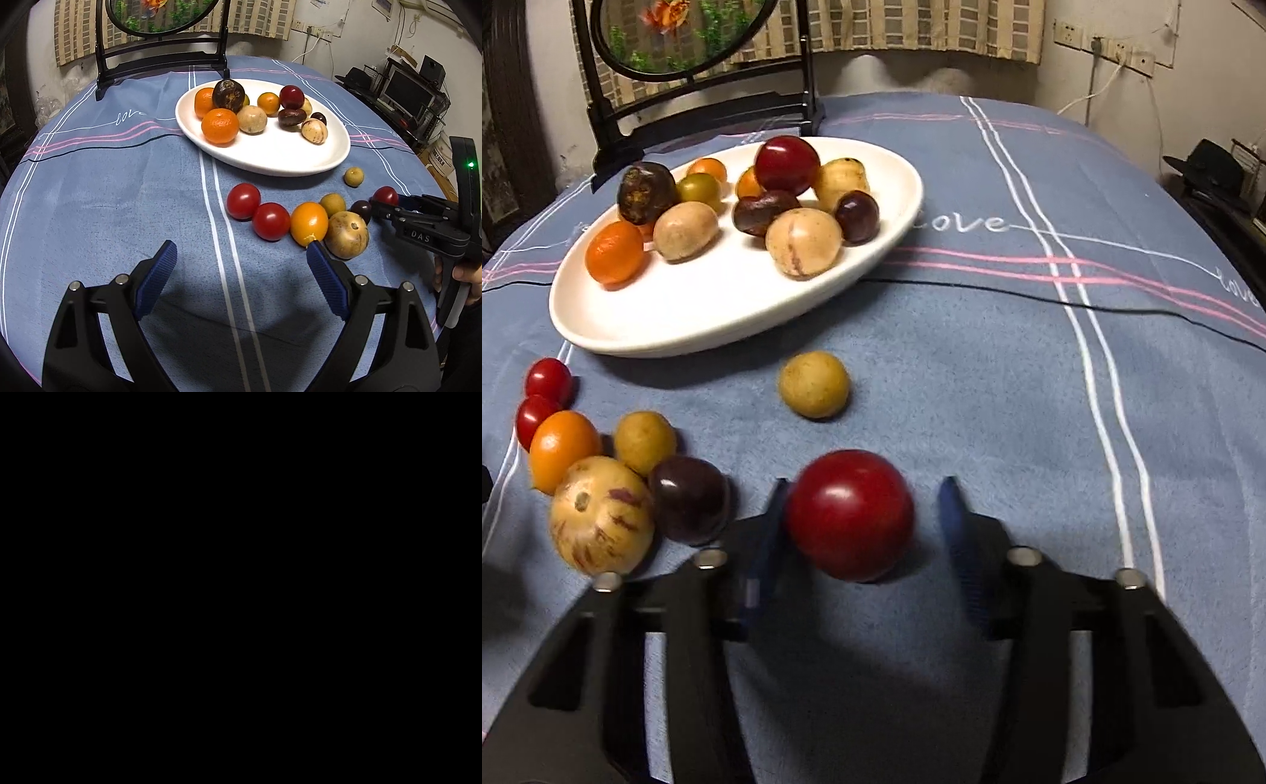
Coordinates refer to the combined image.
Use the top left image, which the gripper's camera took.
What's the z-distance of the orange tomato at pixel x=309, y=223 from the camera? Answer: Maybe 13.9 cm.
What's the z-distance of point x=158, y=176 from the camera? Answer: Maybe 18.3 cm.
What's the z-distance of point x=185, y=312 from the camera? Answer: Maybe 10.9 cm.
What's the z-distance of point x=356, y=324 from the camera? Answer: Maybe 4.3 cm.
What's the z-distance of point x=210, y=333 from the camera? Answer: Maybe 10.1 cm.
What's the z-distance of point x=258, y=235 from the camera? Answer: Maybe 14.8 cm.
